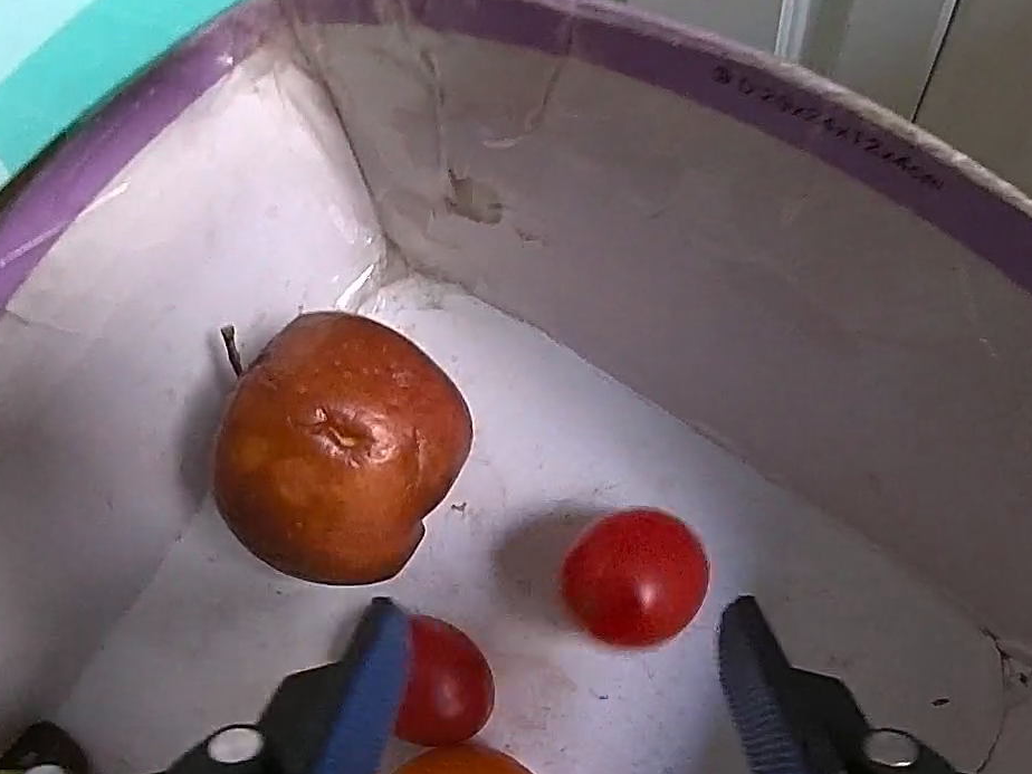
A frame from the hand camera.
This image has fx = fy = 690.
Input: If someone pokes the right side of the red tomato seen at [633, 576] from the camera's perspective, does it slide closer or farther with respect to the brownish-red apple?
Output: closer
Input: To drag a cursor across this photo from the red tomato seen at [633, 576] to the brownish-red apple, which way would you move the mouse, right or left?
Output: left
